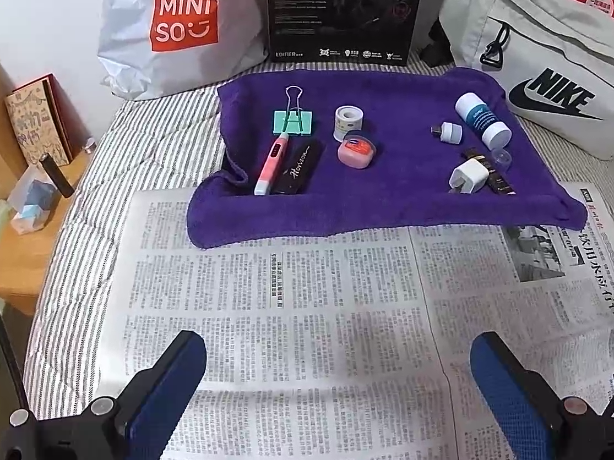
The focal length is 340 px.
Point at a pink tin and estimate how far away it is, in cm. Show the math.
Pixel: (356, 151)
Edge pixels: (342, 142), (373, 157)
Apparent size = √((373 - 342)² + (157 - 142)²) = 34 px
Actual size ≈ 3.4 cm
Distance = focal length × actual size / apparent size = 340 × 3.4 / 34 = 34.0 cm
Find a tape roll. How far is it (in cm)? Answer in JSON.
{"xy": [349, 124], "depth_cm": 33.1}
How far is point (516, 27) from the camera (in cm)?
33.5
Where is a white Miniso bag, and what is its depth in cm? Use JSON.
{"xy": [173, 1], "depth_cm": 28.3}
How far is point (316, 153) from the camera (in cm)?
33.2
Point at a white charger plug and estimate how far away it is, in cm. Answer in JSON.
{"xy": [466, 178], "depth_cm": 30.4}
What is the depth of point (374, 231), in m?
0.299
